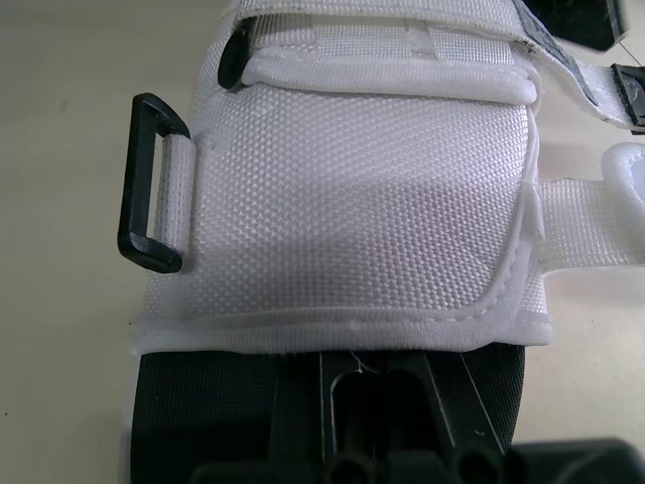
Prompt: Camera distance of the surface at (469, 333)?
A. 0.13 m
B. 0.07 m
Response: B

Prompt: What is the depth value of the surface at (429, 281)?
A. 0.07 m
B. 0.04 m
Response: A

Prompt: Compute the depth of the surface at (349, 182) in camera coordinates.
A. 0.03 m
B. 0.02 m
C. 0.07 m
D. 0.16 m
Response: C

Prompt: What's the camera's distance to the surface at (464, 346)?
A. 0.02 m
B. 0.03 m
C. 0.13 m
D. 0.07 m
Response: D

Prompt: In three-dimensional space, how far apart are the surface at (496, 249) and the surface at (349, 182)?
A. 0.02 m
B. 0.03 m
C. 0.06 m
D. 0.12 m
Response: B

Prompt: Would you say the surface at (496, 249) lies more than 0.04 m from where the camera is?
A. Yes
B. No
Response: A

Prompt: Depth estimate for the surface at (354, 139), please.
A. 0.15 m
B. 0.08 m
Response: B

